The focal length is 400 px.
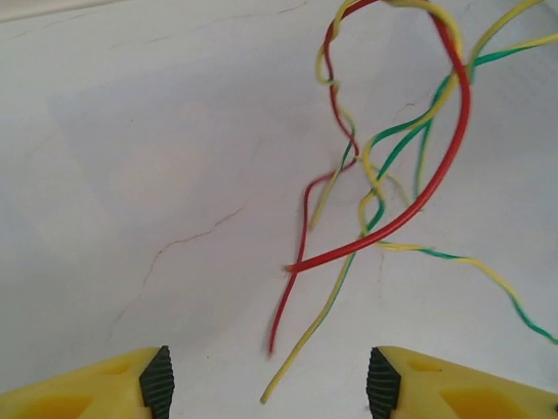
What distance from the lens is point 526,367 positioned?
260mm

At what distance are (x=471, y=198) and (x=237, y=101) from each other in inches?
8.31

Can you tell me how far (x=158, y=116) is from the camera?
1.114 feet

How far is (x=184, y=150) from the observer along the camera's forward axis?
32.4 centimetres

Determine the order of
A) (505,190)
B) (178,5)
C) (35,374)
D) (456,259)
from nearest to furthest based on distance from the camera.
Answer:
(35,374), (456,259), (505,190), (178,5)

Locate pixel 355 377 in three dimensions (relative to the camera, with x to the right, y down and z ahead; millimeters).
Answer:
(47, 103, 247)

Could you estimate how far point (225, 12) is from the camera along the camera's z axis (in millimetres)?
421

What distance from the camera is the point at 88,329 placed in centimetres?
24.6

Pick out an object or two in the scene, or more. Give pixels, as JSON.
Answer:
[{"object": "red cable", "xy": [284, 298]}]

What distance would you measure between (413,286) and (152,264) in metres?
0.181

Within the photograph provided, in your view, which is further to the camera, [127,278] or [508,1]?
[508,1]

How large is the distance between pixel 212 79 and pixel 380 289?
23.5cm

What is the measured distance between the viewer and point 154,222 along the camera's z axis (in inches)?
11.33

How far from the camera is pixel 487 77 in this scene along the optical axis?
40.2cm

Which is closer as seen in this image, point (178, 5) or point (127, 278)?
point (127, 278)

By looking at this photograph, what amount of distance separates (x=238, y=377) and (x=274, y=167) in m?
0.160

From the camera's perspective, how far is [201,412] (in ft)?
0.750

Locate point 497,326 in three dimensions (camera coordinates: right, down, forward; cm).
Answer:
(14.6, 7.8, 27.3)
